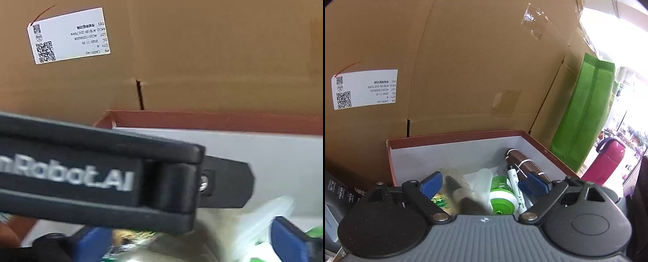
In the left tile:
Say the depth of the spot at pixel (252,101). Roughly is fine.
0.25 m
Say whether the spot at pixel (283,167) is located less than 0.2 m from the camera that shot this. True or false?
False
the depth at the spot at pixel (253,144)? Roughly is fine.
0.25 m
